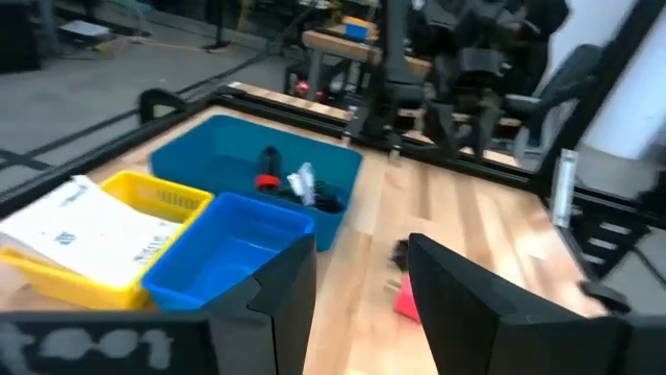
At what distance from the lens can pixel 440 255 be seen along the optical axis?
87 mm

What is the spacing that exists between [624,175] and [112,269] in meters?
4.779

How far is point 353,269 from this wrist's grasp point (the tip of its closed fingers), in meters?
0.314

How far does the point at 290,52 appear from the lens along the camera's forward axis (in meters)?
4.816

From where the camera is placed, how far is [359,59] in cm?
188.7

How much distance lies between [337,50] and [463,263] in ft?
6.542

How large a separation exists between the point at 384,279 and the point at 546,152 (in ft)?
1.618

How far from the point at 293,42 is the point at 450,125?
4883mm

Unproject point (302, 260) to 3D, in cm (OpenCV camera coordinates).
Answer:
(-0.8, 1.7, 8.4)

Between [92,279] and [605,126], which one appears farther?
[605,126]

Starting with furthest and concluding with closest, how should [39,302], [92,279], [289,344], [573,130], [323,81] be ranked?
[323,81] > [573,130] > [39,302] > [92,279] > [289,344]

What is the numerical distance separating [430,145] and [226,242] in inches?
20.61

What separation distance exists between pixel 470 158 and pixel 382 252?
0.418 metres

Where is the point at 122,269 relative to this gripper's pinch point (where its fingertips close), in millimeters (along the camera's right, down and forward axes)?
(-196, 50, 183)

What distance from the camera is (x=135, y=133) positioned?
1.783ft

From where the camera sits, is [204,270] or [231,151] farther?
[231,151]

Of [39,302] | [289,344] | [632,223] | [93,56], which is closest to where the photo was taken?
[289,344]

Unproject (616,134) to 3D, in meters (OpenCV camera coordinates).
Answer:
(3.463, -0.686, 4.105)

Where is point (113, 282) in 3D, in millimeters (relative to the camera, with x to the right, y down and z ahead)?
(-186, 77, 280)

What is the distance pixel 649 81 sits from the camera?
374.8cm

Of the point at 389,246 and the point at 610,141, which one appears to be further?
the point at 610,141

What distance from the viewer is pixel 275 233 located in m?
0.399

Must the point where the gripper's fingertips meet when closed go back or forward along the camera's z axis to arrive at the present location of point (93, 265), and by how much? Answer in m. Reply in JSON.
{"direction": "forward", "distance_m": 0.170}

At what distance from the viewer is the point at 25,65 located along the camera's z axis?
2.624 metres

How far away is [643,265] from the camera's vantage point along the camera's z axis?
2.281 m

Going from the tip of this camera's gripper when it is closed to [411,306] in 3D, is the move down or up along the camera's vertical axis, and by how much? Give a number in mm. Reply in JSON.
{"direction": "down", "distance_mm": 104}

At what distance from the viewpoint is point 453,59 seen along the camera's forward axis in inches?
19.09
